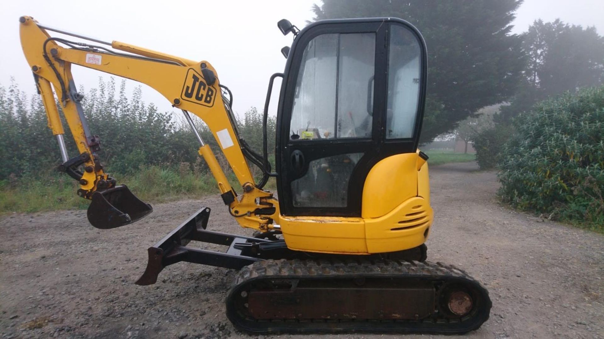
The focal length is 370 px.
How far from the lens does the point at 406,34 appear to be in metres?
3.00

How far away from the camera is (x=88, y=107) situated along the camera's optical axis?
11461 mm

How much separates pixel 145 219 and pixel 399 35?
5846 mm

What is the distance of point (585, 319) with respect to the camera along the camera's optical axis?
326cm

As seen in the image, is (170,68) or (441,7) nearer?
(170,68)

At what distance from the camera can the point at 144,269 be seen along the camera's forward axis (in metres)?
4.46

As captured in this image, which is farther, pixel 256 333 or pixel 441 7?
pixel 441 7

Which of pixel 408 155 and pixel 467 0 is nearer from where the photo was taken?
pixel 408 155

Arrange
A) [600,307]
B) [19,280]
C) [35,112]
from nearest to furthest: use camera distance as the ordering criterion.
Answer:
1. [600,307]
2. [19,280]
3. [35,112]

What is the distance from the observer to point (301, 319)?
9.96ft

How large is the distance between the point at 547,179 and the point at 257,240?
6.29 meters

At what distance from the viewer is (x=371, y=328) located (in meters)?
2.99

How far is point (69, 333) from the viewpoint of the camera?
2994 millimetres

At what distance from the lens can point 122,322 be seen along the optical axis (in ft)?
10.4

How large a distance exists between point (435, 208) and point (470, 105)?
10160mm

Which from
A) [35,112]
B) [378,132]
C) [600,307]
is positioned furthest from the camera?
[35,112]

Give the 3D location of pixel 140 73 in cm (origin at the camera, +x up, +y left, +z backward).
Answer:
(91, 153, -352)

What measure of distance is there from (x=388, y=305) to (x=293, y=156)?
142cm

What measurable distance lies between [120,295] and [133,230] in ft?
9.25

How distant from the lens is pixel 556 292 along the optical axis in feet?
12.6

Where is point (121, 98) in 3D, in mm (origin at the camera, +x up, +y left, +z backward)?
(2285, 5813, -11984)

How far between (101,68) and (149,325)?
94.5 inches

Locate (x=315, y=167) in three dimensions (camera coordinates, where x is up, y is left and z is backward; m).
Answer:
(0.02, -0.11, -3.05)
